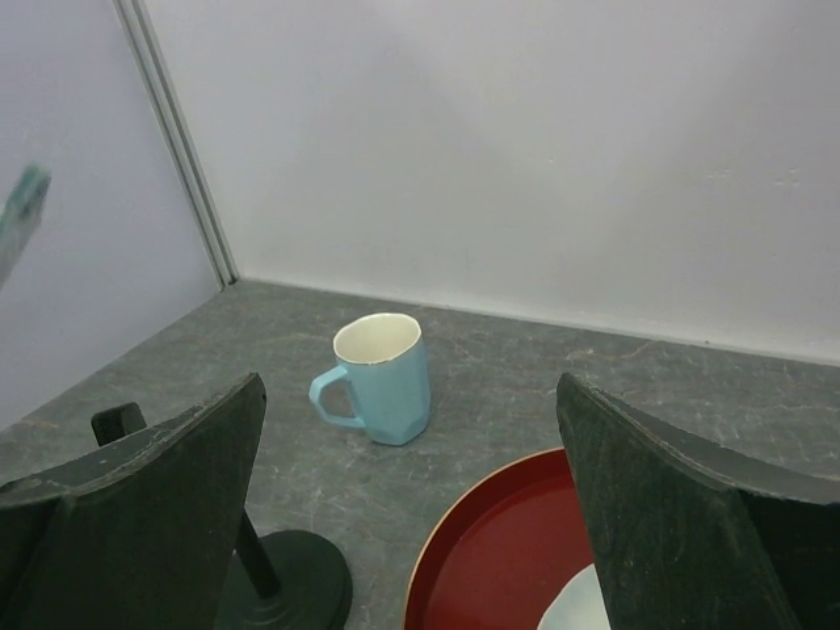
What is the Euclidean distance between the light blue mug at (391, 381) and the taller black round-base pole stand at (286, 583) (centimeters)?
From the light blue mug at (391, 381) to the taller black round-base pole stand at (286, 583) it is 17.4 centimeters.
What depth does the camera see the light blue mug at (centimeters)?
The range from the camera to the light blue mug is 44.8 centimeters.
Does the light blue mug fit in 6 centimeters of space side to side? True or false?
False
